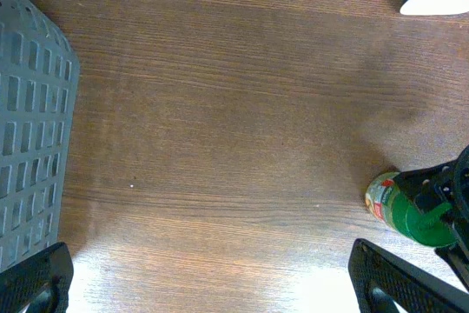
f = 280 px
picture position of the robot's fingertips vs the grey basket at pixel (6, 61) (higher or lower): Lower.
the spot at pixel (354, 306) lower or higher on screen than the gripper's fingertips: Lower.
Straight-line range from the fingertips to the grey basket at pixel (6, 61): 22.5 centimetres.
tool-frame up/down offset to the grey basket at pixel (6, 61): Up by 4.4 centimetres.
